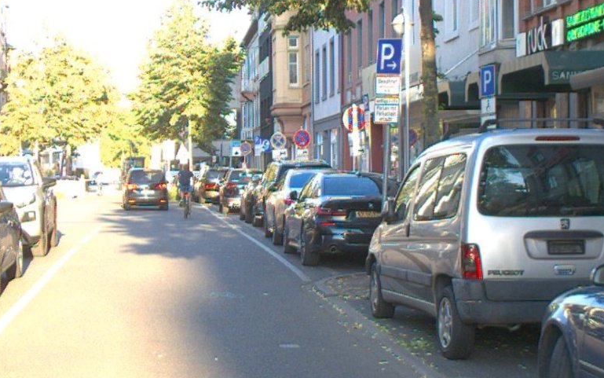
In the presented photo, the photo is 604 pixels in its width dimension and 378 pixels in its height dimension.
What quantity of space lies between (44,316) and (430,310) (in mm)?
4095

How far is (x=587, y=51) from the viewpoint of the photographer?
725 inches

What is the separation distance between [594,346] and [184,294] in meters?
9.25

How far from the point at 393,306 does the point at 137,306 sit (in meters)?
2.90

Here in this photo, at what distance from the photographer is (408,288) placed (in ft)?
39.1

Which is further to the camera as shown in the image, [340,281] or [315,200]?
[315,200]

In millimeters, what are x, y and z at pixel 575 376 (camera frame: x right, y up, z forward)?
(1454, -954, 6922)

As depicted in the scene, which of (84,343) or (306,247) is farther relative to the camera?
(306,247)

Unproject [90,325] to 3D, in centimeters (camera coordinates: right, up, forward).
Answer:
(-207, -127, 1231)

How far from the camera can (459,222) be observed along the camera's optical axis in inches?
404

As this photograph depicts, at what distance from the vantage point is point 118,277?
17.5 metres

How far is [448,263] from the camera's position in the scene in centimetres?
1044

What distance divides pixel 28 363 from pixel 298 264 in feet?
34.5

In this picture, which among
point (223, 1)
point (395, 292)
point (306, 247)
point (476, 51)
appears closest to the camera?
point (395, 292)

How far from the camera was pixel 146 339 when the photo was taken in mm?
11536

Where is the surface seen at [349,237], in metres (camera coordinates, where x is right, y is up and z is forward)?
(0.71, -0.70, 19.22)

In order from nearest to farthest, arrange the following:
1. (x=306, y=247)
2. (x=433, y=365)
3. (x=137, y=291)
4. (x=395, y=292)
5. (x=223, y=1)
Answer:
(x=433, y=365) < (x=395, y=292) < (x=137, y=291) < (x=223, y=1) < (x=306, y=247)

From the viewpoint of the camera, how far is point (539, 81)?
20602 mm

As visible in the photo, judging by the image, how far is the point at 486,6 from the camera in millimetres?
25370

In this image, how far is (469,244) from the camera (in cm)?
1008

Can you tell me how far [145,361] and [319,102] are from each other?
45.1 metres

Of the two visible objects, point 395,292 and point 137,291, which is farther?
point 137,291

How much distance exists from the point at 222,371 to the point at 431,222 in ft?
7.88
